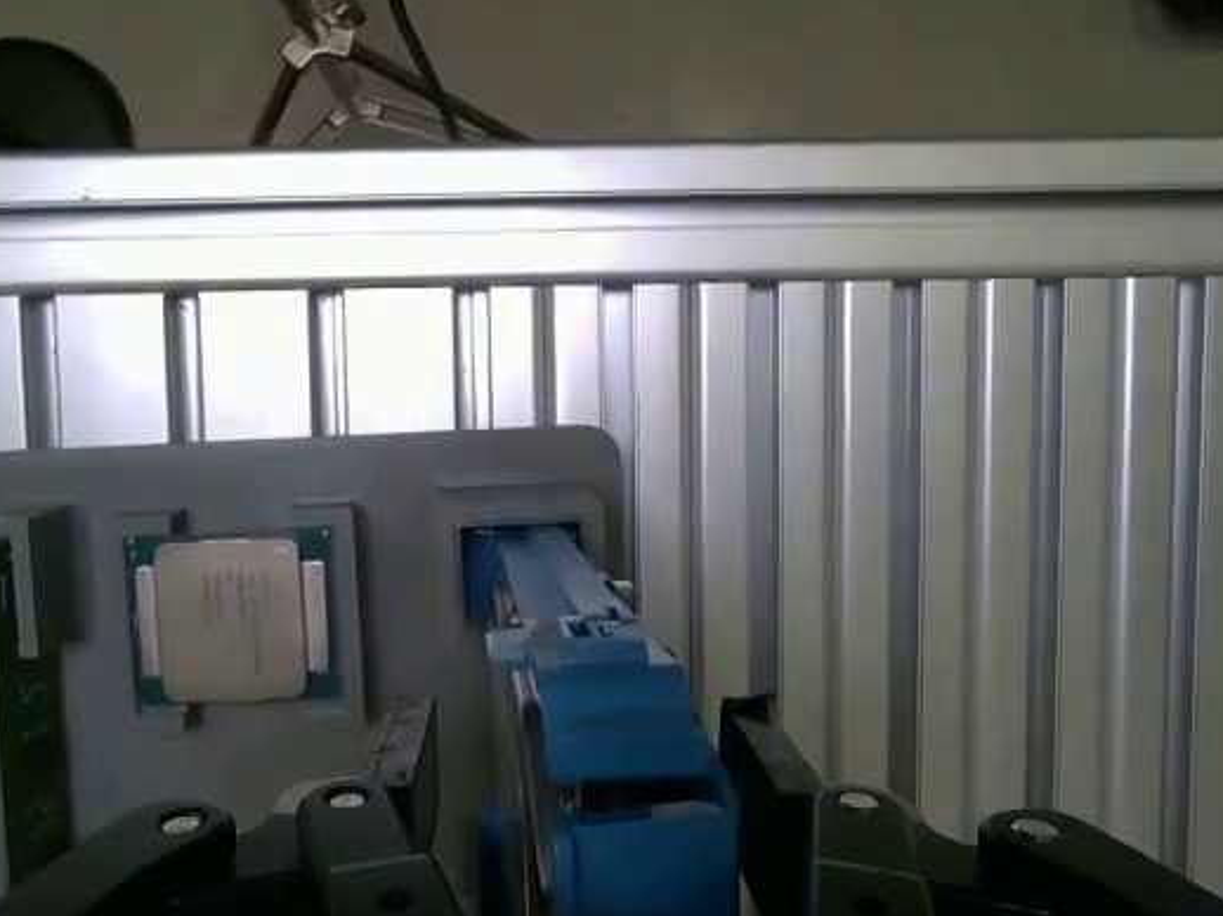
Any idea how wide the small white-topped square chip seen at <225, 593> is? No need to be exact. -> 4 centimeters
